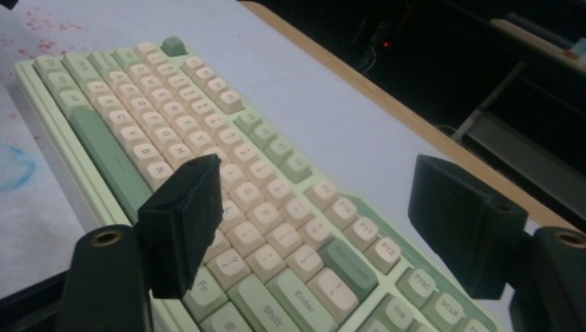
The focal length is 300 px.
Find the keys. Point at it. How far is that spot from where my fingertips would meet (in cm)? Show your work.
Where the fingertips would meet: pixel (316, 183), depth ≈ 11.2 cm
Keys: pixel (277, 228), depth ≈ 18.4 cm
Forward = object depth − fingertip depth = 18.4 − 11.2 = 7.2 cm
Right of the fingertips ≈ -1.8 cm
Down from the fingertips ≈ 3.2 cm
Total distance = √(forward² + right² + down²) = √(7.2² + (-1.8)² + 3.2²) = 8.1 cm
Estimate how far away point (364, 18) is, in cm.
162.6
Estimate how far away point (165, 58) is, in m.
0.269
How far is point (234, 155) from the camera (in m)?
0.215
